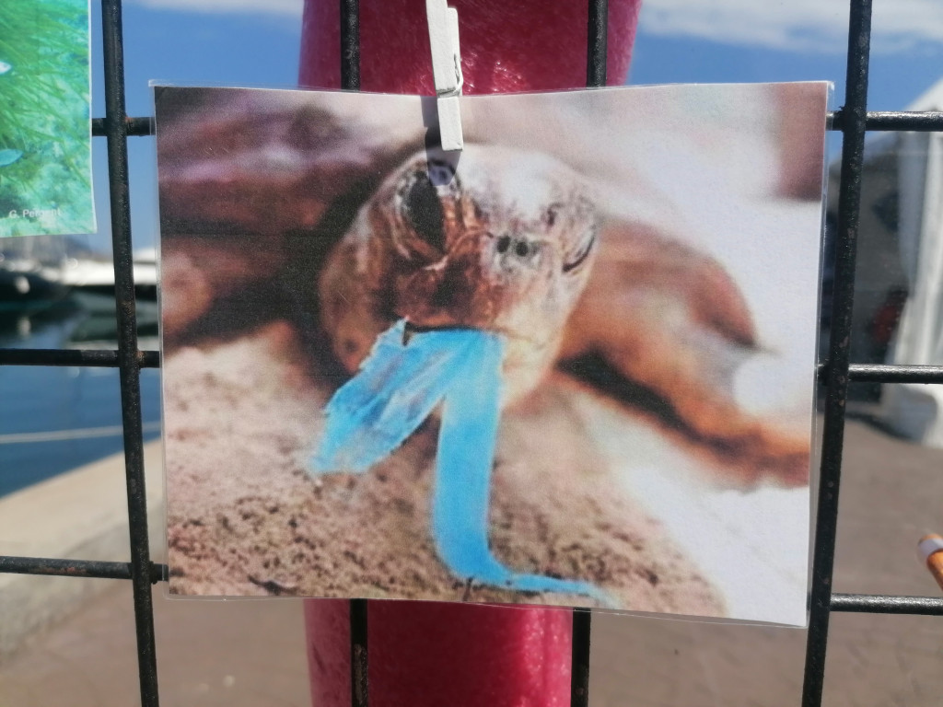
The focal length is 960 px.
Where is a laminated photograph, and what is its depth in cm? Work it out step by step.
Position in the image: (494, 347)
Edges: (164, 338), (815, 356)
Size in the image = sqrt((815 - 164)^2 + (356 - 338)^2) = 651 px
Actual size: about 27.5 cm
Depth = focal length * actual size / size in the image = 960 * 27.5 / 651 = 40.6 cm
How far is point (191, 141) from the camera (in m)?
0.407
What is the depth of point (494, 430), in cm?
40.7
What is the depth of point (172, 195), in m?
0.409
